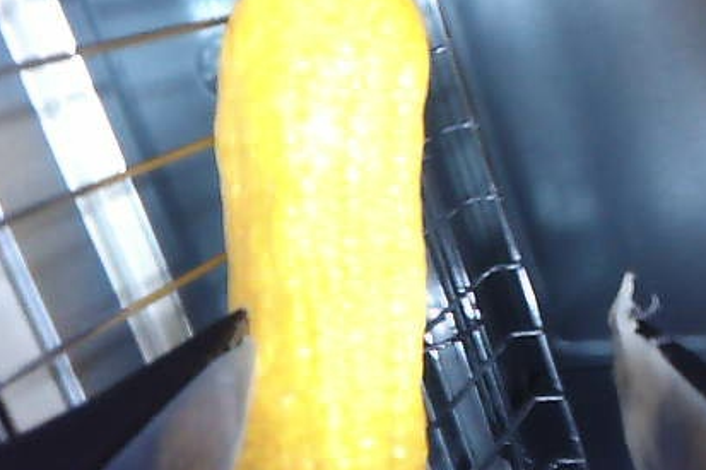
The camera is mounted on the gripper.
The side offset from the fingertips to the corn seen at <325, 270> works out to 2 centimeters left.
Measured from the camera, the corn seen at <325, 270> is 14 centimeters away.
